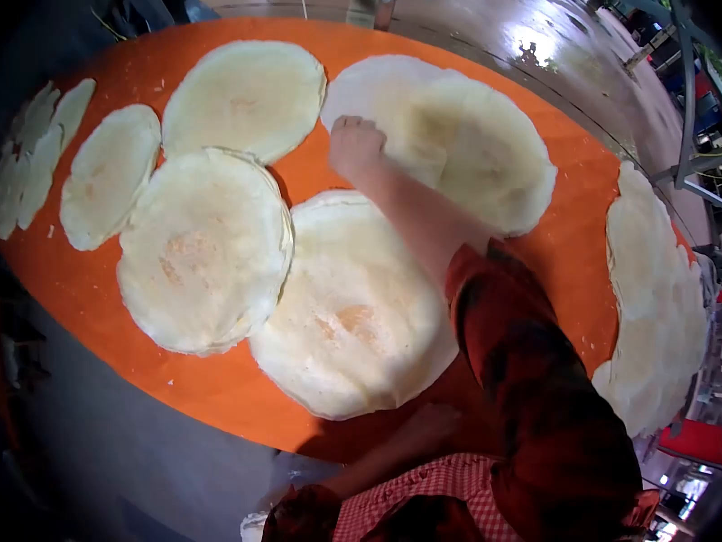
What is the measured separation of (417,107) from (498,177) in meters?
0.226

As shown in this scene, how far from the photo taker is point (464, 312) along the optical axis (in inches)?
8.85

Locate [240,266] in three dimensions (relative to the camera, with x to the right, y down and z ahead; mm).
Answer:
(-200, -7, 430)

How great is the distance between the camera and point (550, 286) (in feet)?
1.769

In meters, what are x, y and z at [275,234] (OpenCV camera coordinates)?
(-0.138, -0.059, 0.433)

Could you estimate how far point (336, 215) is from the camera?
1.526 ft

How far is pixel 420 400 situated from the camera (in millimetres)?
456

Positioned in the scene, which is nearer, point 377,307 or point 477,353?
point 477,353

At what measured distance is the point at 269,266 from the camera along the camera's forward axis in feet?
1.404

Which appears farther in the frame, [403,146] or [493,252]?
[403,146]

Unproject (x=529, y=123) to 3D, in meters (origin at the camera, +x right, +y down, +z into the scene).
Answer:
(0.429, -0.377, 0.538)

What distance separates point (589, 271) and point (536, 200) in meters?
0.271

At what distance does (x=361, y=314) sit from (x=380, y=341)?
57mm

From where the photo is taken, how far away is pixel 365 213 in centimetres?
47.7

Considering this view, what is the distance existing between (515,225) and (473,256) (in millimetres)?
358

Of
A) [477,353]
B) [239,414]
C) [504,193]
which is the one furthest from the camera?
[504,193]

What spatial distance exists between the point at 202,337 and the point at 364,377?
11.48 inches

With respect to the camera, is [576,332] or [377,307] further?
[576,332]

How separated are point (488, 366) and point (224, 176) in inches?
19.57

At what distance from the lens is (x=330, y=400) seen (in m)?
0.432

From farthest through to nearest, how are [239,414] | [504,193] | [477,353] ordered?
[504,193]
[239,414]
[477,353]

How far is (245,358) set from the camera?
421 millimetres

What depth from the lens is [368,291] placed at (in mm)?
465
